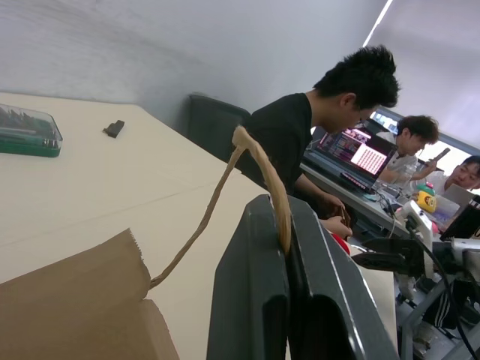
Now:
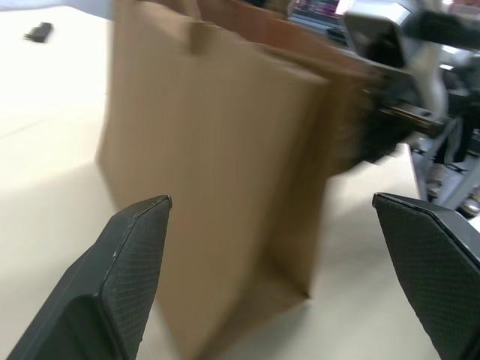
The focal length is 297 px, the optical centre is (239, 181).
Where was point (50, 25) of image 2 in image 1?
[123, 123]
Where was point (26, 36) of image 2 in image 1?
[104, 130]
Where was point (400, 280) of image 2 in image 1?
on the gripper
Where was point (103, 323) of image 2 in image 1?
on the gripper
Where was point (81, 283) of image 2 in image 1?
on the gripper
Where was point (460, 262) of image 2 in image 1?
on the gripper
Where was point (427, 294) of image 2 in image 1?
on the gripper
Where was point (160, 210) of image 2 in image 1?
on the gripper
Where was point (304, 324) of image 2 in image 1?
out of view
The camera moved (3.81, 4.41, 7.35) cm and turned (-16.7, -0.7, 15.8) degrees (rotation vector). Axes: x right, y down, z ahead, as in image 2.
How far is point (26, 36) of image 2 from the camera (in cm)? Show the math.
Same point in image 1: (104, 130)
Lens distortion: small
With the camera's turn undone = (104, 130) rotated by (16.7, 0.7, -15.8) degrees = (76, 78)
Disparity in x = 76 − 26 = 50 px
Pixels from centre = 76 − 239 = -163 px
Depth = (focal length × move right − pixels from centre × move ahead) / disparity = (297 × 3.81 − (-163) × 7.35) / 50 = (1131.57 − (-1198.05)) / 50 = 2329.62 / 50 = 46.6 cm
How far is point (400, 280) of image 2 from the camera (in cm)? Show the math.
Same point in image 1: it moves with the camera, so can't triangulate
Estimated depth ≈ 8.7 cm
